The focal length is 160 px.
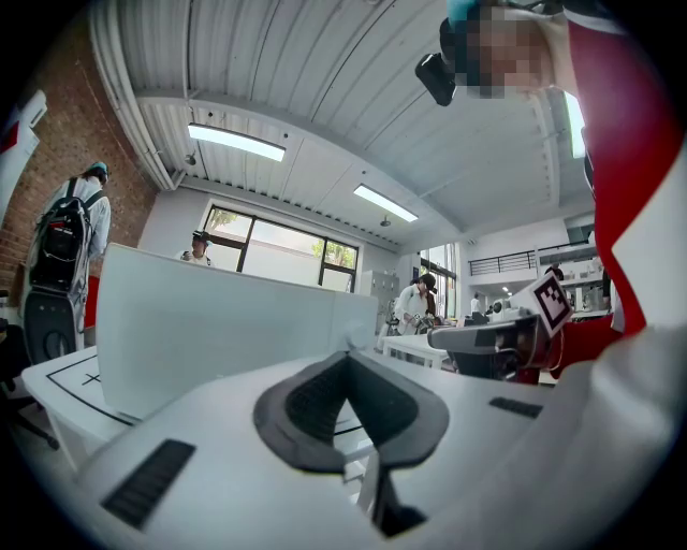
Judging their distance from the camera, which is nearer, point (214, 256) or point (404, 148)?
point (404, 148)

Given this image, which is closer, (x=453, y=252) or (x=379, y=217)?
(x=379, y=217)

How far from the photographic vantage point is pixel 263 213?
8.880ft

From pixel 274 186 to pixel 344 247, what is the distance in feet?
6.250

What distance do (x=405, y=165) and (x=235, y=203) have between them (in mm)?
2766

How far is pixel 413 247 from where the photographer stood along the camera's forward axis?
3768mm

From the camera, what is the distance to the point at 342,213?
3062mm

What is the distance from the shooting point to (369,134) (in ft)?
4.636

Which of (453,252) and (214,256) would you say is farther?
(453,252)

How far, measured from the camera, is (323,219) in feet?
10.398

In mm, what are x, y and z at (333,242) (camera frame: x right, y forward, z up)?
(-246, 3509, 716)

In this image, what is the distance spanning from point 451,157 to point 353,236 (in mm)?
2401

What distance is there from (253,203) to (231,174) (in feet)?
2.062

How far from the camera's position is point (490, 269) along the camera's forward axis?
4676mm

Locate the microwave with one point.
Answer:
[215, 322]

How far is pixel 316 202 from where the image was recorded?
2774 millimetres

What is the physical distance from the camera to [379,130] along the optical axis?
4.425 ft

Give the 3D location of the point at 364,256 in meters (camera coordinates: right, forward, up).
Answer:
(0.455, 3.660, 0.425)
